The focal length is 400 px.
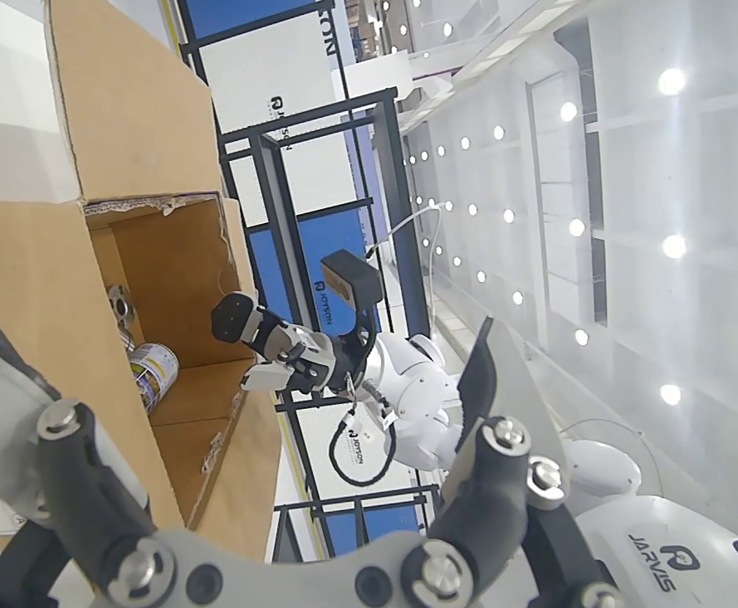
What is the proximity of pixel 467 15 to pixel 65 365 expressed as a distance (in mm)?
6302

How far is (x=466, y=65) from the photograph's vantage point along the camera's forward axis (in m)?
5.209

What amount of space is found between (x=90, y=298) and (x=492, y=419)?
196 millimetres

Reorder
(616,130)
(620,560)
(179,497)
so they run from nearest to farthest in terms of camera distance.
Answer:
1. (179,497)
2. (620,560)
3. (616,130)

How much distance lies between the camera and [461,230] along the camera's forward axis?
6898 millimetres

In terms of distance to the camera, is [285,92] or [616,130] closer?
[285,92]

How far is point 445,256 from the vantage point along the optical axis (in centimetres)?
732.4

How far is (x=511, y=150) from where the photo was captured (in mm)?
5671

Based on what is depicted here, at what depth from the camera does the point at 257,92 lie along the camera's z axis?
2.833 m

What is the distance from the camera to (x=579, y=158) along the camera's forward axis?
4.913m

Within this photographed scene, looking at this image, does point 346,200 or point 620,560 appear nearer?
point 620,560

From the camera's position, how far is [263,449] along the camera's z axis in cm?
44.9

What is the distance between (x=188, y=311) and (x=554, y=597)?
508mm

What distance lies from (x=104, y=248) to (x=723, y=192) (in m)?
4.912

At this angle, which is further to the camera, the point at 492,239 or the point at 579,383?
the point at 492,239

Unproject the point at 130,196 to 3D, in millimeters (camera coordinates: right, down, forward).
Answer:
(-150, -69, 229)

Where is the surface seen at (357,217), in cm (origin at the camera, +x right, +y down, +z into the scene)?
(-9.3, -67.8, 317.4)

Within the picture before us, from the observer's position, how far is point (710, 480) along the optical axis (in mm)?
4429

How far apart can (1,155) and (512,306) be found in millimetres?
6503

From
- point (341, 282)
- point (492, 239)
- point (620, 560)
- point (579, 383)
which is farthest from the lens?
point (492, 239)

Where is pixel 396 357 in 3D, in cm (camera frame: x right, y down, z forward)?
(3.1, 6.1, 47.2)

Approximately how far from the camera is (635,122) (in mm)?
4329

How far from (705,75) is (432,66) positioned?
2.702 meters
